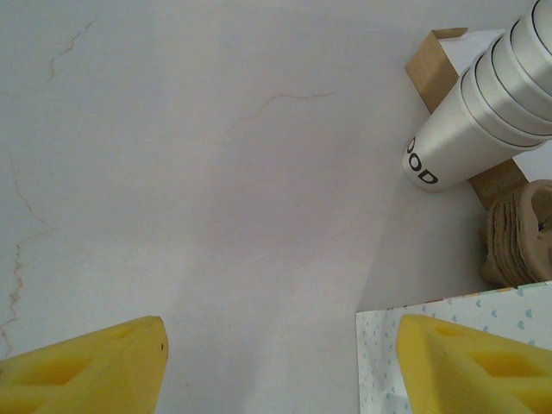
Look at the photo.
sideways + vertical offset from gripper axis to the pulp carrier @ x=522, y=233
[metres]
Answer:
Aligning the claw with the pulp carrier @ x=522, y=233 in the gripper's own frame takes 0.198 m to the right and 0.067 m down.
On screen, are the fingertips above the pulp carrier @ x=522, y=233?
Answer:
No.
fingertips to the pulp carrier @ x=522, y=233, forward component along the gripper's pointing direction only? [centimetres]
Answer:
Measured along the approach axis, the fingertips are short of the pulp carrier @ x=522, y=233 by 17.0 cm.
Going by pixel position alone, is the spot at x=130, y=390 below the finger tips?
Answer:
Yes.
